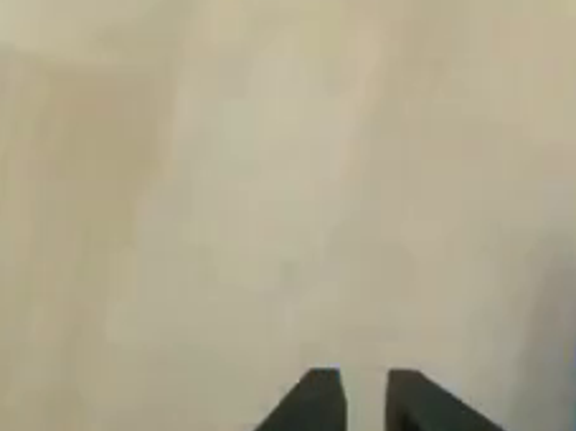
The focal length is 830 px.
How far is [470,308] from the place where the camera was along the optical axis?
0.626 feet

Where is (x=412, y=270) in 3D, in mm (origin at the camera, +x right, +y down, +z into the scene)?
(29, 13, 191)

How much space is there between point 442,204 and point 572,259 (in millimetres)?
34

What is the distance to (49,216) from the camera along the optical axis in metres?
0.18

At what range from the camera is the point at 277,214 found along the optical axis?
0.19 m

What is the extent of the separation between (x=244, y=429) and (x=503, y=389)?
0.06 m

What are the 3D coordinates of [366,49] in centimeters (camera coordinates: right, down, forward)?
(1.9, -3.9, 20.0)

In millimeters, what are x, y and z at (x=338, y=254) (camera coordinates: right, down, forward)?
(12, 9, 190)

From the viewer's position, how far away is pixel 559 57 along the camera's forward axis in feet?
0.67

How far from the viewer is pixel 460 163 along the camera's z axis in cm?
19.7

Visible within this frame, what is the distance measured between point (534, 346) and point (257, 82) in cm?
8.9

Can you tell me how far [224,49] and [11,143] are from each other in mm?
53

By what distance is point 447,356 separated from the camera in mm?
188

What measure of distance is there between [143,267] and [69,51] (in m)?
0.05

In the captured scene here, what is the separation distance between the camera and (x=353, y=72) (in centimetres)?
19.9

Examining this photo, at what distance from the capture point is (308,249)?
19.0cm

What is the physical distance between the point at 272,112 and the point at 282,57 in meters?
0.01

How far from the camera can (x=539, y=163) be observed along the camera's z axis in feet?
0.65
